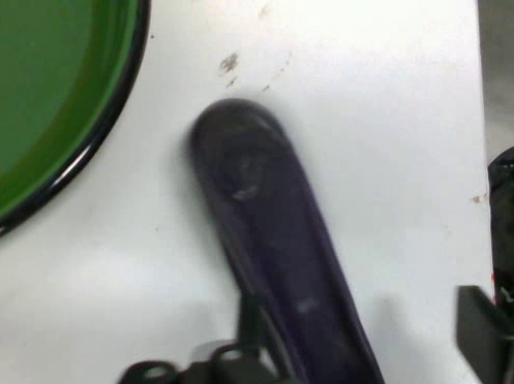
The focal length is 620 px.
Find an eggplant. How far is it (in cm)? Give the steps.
Position in the image: (277, 249)
Edges: (238, 284), (334, 247)
Apparent span = sqrt((334 - 238)^2 + (284 - 247)^2) = 103 px
Physical span: about 3.9 cm
Depth = focal length * physical span / apparent span = 620 * 3.9 / 103 = 23.5 cm
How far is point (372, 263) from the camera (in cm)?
24.6
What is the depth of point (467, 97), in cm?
26.4
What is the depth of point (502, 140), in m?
0.87
